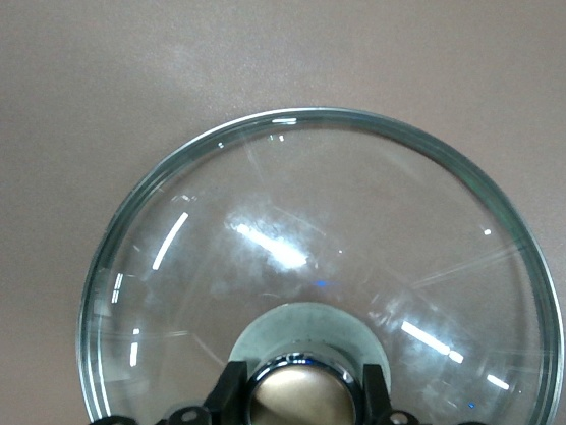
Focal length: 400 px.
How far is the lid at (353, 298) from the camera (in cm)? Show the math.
Actual span: about 23.6 cm
Opposite edges: (83, 298), (555, 298)
Apparent span = 555 - 83 = 472 px
Depth = focal length * actual span / apparent span = 400 * 23.6 / 472 = 20.0 cm
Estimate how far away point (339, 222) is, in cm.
19.4
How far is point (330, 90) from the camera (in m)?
0.20
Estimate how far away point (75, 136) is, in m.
0.20
